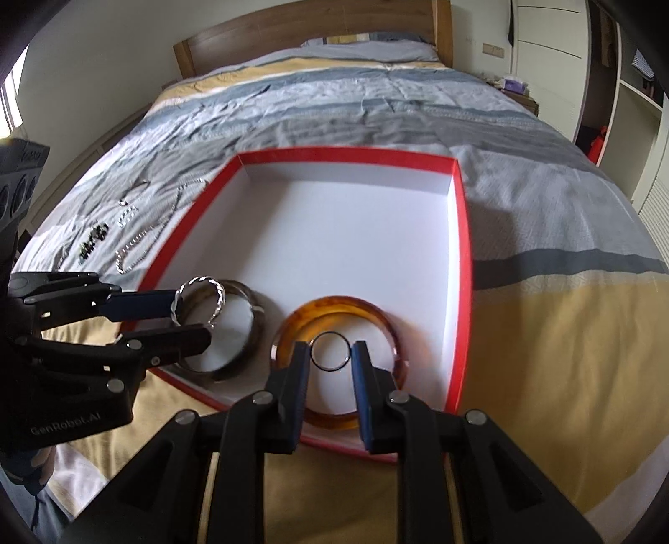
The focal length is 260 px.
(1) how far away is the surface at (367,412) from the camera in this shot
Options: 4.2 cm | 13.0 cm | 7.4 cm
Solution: 7.4 cm
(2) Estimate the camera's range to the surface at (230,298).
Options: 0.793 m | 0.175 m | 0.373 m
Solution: 0.175 m
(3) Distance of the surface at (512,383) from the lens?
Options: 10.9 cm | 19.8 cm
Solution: 10.9 cm
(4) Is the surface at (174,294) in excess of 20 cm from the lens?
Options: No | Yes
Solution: No
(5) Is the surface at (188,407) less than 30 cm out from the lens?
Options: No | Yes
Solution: Yes
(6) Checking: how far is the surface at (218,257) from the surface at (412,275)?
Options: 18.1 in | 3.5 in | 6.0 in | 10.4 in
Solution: 6.0 in
